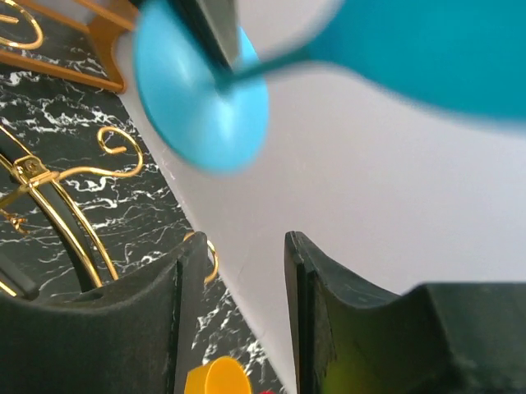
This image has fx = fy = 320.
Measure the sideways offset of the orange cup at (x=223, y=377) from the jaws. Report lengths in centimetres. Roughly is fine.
Left: 4 centimeters.
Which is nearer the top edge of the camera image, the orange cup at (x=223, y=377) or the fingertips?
The fingertips.
